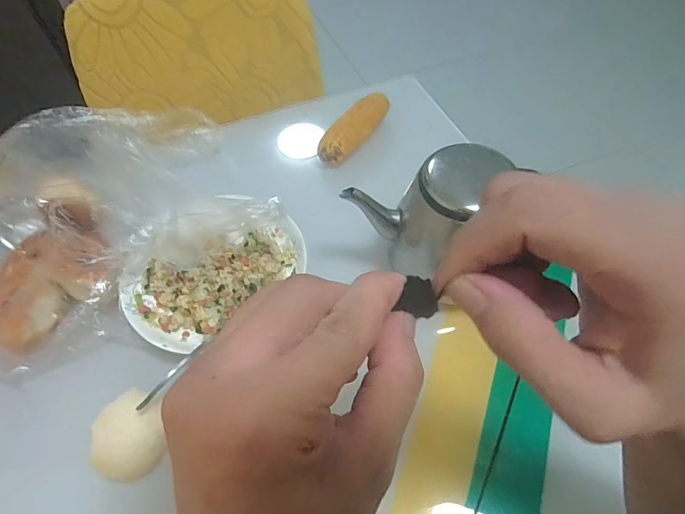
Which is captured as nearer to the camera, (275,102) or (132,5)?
(132,5)

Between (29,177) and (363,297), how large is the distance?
491 mm

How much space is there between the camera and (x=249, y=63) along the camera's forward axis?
0.69m

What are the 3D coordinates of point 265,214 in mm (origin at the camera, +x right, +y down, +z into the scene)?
(-73, -40, 400)

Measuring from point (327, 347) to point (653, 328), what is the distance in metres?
0.10

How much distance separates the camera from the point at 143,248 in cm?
42.1

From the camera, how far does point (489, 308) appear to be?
0.15 m

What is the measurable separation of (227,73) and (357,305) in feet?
2.13

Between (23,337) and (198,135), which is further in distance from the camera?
(198,135)

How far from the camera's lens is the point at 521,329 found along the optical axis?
14.1 cm

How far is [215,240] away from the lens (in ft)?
1.61

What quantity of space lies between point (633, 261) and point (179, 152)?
0.58 metres

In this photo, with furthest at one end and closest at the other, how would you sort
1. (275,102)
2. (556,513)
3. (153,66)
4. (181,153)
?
(275,102), (153,66), (181,153), (556,513)

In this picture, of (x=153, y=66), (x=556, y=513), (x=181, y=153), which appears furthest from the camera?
(x=153, y=66)

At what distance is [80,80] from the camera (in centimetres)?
64.9

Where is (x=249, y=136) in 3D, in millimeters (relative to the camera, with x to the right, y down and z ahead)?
(-142, -184, 643)

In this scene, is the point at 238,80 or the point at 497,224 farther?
the point at 238,80

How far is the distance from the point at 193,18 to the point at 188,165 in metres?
0.23

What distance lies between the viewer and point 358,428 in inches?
5.66

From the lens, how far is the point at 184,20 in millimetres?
634

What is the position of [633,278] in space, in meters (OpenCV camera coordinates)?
(0.085, 0.006, 0.122)

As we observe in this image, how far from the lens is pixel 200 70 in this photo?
67.2 centimetres

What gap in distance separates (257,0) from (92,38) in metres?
0.25
